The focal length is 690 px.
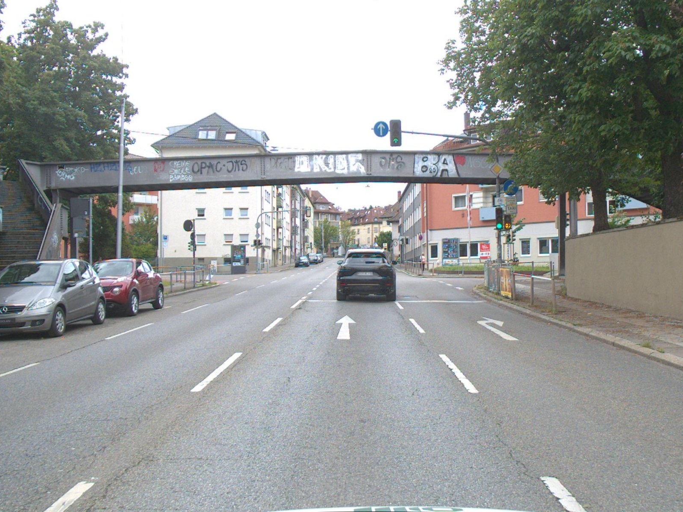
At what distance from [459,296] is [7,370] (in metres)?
17.3

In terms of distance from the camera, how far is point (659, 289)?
49.3ft

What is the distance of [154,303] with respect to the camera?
21.8 meters

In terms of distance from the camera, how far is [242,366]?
953cm

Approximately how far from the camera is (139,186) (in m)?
34.3

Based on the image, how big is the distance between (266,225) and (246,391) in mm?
72674

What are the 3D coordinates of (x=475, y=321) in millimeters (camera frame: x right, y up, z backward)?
(3144, -1465, -16052)

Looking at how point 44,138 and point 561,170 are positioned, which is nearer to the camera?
point 561,170

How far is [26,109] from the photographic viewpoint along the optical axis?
120ft

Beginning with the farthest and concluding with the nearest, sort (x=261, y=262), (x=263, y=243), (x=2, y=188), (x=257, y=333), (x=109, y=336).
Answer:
(x=261, y=262) → (x=263, y=243) → (x=2, y=188) → (x=109, y=336) → (x=257, y=333)

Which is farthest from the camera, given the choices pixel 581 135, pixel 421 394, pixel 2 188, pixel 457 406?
pixel 2 188

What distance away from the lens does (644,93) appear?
1681 cm

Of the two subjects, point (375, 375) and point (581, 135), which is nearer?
point (375, 375)

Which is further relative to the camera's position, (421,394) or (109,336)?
(109,336)

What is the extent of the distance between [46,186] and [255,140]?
41.5 metres

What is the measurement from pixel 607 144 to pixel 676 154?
5.22 ft

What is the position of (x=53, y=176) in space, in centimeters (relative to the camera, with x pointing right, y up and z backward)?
(-1352, 357, -3301)

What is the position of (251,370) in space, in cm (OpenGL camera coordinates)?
(-119, -144, -916)

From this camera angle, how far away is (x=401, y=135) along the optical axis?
26.1 meters

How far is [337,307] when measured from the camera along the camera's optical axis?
65.0ft

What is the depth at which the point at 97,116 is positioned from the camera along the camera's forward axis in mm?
38946

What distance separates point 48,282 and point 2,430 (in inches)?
363

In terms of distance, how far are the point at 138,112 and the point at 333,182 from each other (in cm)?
1400
